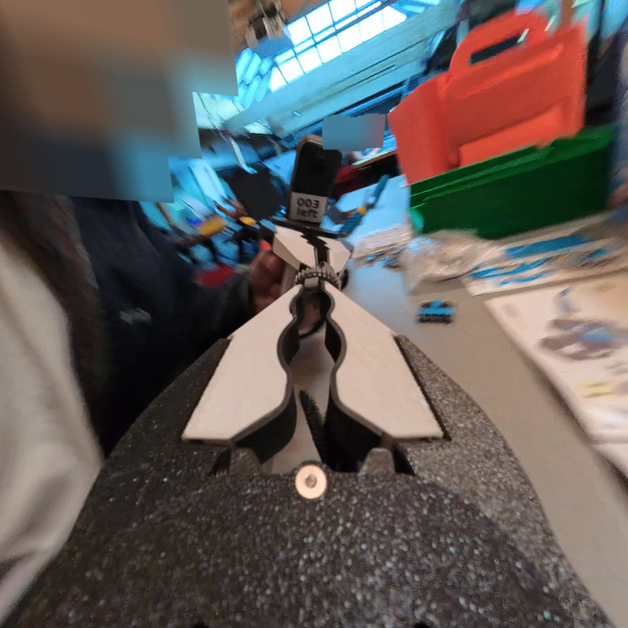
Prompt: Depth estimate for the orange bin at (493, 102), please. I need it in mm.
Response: 514 millimetres.

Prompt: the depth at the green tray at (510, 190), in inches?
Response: 15.8 inches.

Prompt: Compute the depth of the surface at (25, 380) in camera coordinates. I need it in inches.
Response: 8.0 inches.

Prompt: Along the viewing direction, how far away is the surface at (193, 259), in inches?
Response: 149.3 inches.

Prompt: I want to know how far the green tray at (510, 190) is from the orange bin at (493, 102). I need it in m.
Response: 0.258 metres.

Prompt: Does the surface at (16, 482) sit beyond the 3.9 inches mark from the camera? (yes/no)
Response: Yes.

